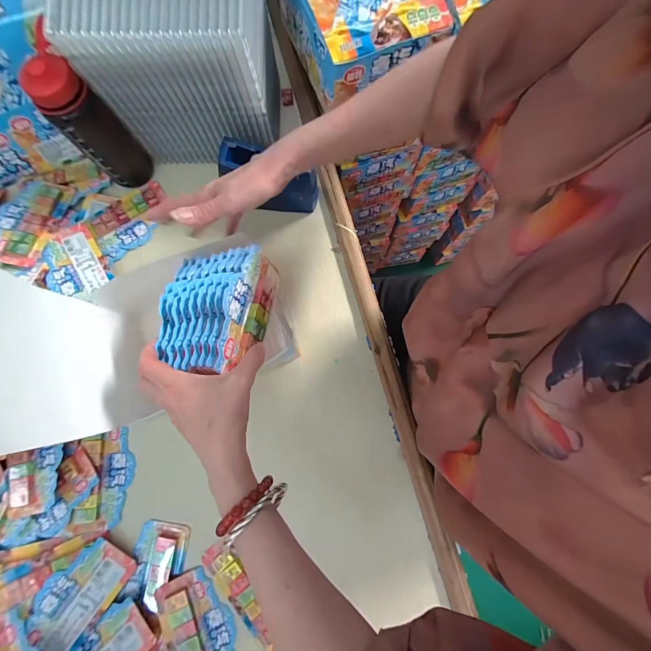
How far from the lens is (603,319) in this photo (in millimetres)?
156

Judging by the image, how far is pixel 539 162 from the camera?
0.673 ft

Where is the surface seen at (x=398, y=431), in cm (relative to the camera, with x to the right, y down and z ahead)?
(9.9, 14.3, 42.9)

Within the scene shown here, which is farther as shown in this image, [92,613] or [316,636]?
[92,613]

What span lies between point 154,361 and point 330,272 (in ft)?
0.892

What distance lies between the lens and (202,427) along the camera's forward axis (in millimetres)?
250

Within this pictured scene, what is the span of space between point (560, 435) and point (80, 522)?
540 mm

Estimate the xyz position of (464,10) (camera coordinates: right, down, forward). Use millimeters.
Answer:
(158, -360, 364)

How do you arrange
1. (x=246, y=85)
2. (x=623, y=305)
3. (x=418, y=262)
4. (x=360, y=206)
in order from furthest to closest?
(x=418, y=262) → (x=360, y=206) → (x=246, y=85) → (x=623, y=305)

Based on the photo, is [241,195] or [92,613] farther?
[92,613]

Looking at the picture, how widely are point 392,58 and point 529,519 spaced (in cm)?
47.7

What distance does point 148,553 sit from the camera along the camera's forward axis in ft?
1.361

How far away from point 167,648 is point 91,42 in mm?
677

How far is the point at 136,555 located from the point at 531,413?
493 mm

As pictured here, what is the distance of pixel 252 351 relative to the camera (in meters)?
0.308

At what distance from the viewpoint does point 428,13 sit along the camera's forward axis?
36.5 centimetres

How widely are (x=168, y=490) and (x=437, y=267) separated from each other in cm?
102.2

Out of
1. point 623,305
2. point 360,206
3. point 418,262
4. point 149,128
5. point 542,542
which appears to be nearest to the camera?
point 623,305

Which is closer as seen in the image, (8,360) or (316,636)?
(316,636)

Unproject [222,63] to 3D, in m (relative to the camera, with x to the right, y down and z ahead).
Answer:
(-0.109, -0.278, 0.336)

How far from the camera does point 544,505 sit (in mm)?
195

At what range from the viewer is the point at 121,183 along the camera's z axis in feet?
1.575

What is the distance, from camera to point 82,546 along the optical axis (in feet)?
1.316
